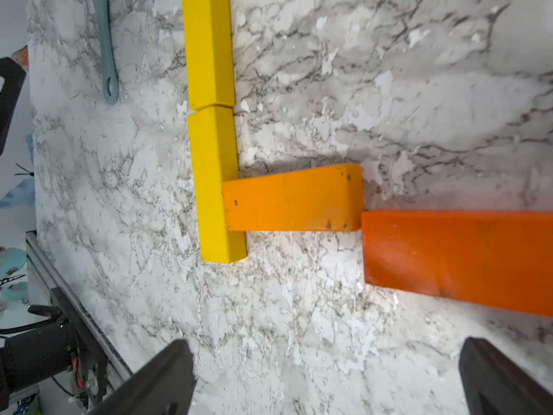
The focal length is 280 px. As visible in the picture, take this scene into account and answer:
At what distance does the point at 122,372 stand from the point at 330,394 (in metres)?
0.302

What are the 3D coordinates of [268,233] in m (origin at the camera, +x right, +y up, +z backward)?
(-0.004, -0.014, -0.178)

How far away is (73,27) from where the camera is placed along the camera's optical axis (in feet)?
1.232

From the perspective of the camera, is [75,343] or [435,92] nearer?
[435,92]

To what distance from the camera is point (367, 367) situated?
5.45 inches

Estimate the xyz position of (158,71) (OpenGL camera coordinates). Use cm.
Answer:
(-9.4, 10.5, -24.9)

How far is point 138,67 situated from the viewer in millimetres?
272

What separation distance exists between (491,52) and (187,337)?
27.4 cm

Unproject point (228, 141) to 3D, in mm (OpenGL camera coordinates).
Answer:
(-28, 39, -184)

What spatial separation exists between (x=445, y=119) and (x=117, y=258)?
13.91 inches

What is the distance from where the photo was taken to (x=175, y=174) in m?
0.247

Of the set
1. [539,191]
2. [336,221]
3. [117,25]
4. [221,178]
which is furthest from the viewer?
[117,25]

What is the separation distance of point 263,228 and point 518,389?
0.121 metres

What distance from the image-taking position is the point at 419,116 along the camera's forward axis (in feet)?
0.355

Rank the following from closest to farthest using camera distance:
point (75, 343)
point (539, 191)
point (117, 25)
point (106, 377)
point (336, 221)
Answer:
point (539, 191) < point (336, 221) < point (117, 25) < point (106, 377) < point (75, 343)

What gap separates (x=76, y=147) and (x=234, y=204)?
0.336 metres

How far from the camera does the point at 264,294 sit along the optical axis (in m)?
0.186

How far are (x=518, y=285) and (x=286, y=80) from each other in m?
0.136

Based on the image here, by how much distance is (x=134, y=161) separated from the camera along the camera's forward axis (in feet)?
0.971

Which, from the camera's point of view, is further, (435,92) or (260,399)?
(260,399)

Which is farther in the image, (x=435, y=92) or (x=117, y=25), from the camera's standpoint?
(x=117, y=25)

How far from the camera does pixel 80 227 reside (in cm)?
42.8

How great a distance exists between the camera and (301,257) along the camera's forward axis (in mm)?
161
